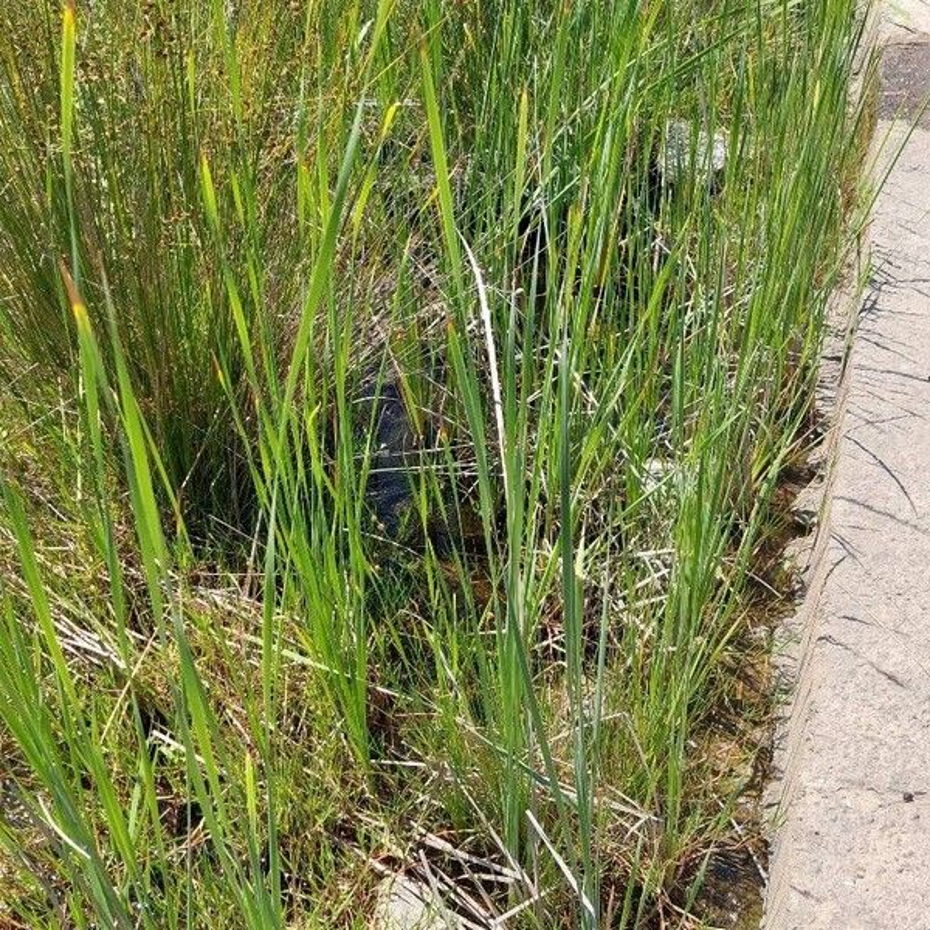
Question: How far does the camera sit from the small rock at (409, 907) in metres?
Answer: Roughly 2.57 metres.

